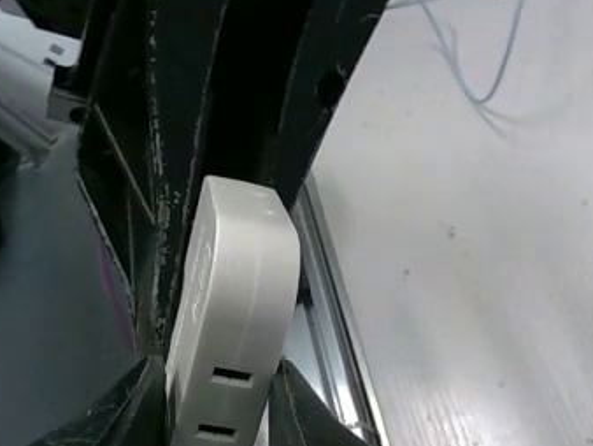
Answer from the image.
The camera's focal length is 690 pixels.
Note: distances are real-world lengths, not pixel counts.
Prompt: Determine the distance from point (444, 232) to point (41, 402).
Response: 389 millimeters.

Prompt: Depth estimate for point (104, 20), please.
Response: 195 millimeters.

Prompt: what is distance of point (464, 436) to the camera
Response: 407 millimeters.

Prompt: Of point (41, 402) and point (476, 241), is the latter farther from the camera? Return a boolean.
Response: False

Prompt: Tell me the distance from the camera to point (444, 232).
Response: 486 millimeters.

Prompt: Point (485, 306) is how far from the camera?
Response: 444 millimeters.

